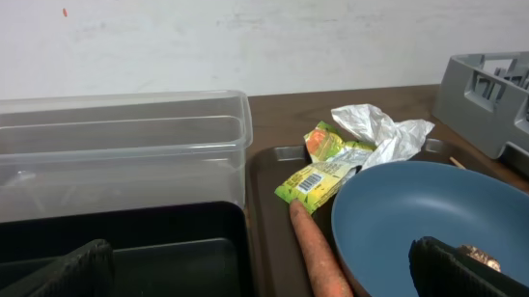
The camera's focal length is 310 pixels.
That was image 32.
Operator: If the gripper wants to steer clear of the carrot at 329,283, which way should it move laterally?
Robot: Left
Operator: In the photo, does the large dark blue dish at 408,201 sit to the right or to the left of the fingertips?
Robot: Right
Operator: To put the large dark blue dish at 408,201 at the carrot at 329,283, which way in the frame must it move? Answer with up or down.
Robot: Down
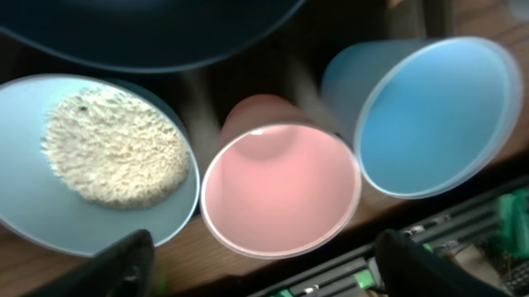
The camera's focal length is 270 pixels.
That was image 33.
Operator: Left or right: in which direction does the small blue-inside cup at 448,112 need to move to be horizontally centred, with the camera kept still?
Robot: Left
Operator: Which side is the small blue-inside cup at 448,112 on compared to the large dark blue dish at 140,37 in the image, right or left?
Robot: Right
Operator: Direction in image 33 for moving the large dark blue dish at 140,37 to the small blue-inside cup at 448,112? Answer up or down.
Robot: Down
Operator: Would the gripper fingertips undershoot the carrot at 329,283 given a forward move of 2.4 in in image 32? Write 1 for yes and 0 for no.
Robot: 1
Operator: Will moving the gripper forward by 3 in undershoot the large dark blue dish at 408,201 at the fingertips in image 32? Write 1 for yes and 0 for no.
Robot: 1
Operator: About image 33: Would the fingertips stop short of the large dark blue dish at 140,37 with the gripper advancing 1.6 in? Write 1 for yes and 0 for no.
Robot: 1
